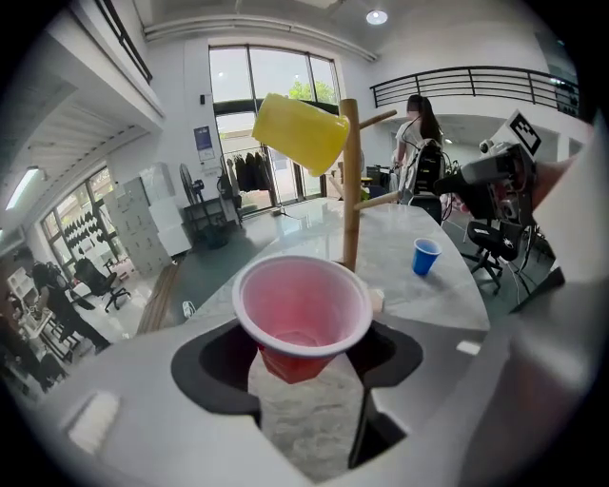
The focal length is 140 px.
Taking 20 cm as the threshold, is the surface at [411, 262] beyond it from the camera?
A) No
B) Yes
B
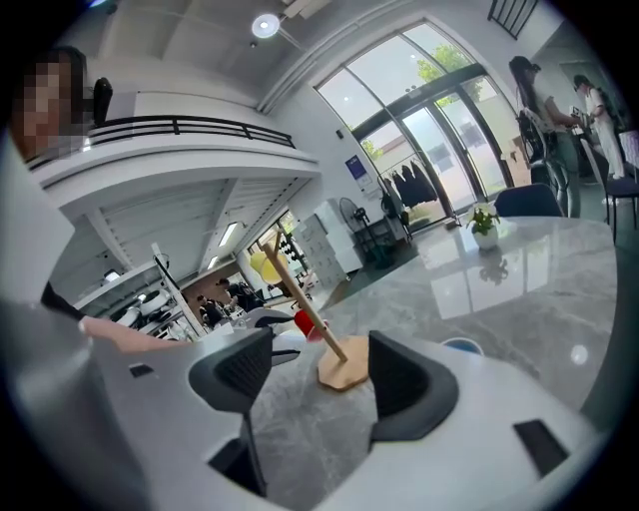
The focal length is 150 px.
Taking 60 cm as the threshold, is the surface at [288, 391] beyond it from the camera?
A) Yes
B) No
B
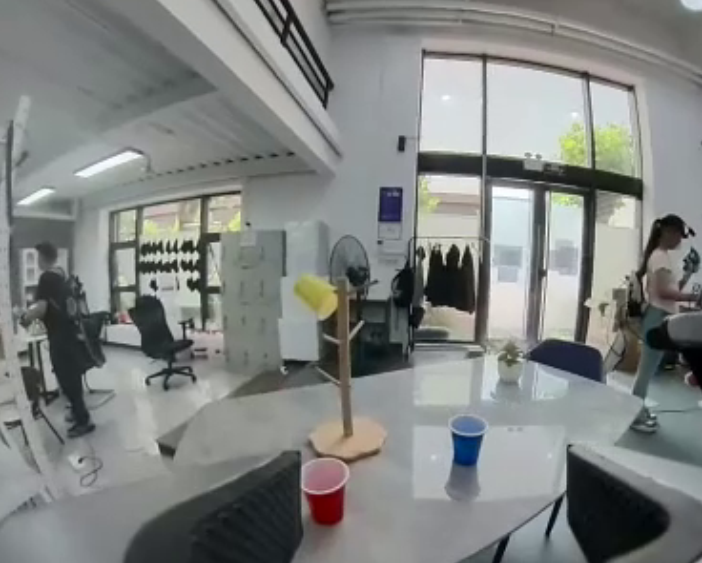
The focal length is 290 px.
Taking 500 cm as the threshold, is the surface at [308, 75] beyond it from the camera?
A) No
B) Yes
A
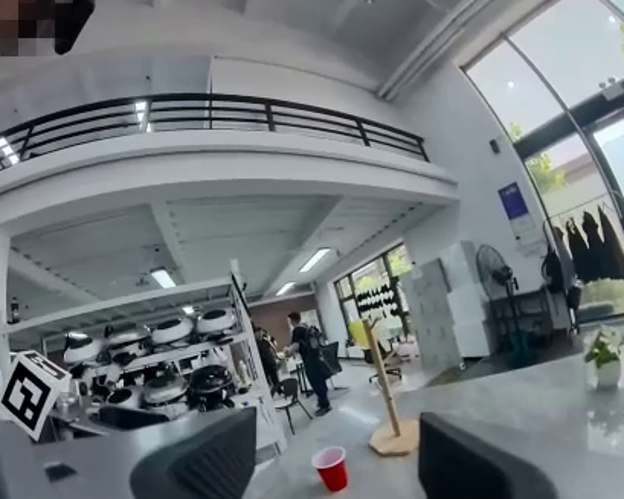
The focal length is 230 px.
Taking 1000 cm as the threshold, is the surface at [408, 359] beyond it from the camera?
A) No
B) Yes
A
